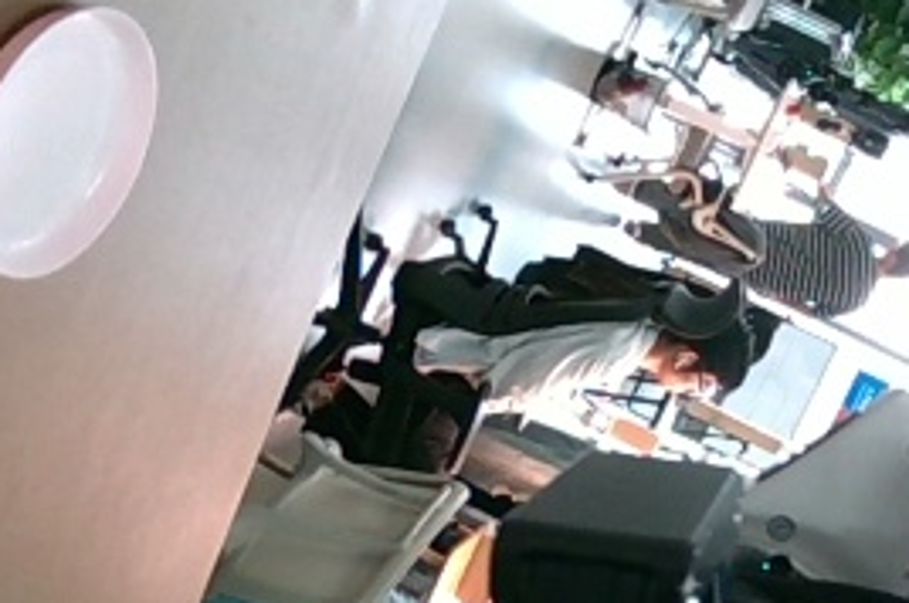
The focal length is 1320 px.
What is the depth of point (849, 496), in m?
0.291
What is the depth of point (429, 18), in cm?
140.0
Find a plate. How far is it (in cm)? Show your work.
Location: (59, 110)
Edges: (6, 275), (95, 8)
Size in the image = sqrt((95 - 6)**2 + (275 - 8)**2) = 281 px
Physical size ~ 18.3 cm
Depth = focal length * physical size / size in the image = 1320 * 18.3 / 281 = 86.0 cm
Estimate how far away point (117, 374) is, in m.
1.113
